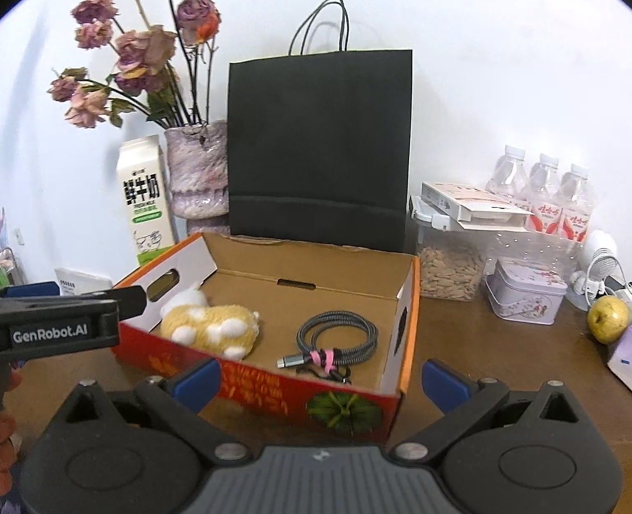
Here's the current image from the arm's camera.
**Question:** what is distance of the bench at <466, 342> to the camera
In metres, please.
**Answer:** 0.330

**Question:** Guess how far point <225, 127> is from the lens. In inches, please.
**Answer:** 16.2

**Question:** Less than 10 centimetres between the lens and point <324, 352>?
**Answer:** no

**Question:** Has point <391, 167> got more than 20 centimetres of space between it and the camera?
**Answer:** yes

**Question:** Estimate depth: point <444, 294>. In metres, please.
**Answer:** 0.407

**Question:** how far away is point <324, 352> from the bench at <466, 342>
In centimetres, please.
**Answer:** 17.8

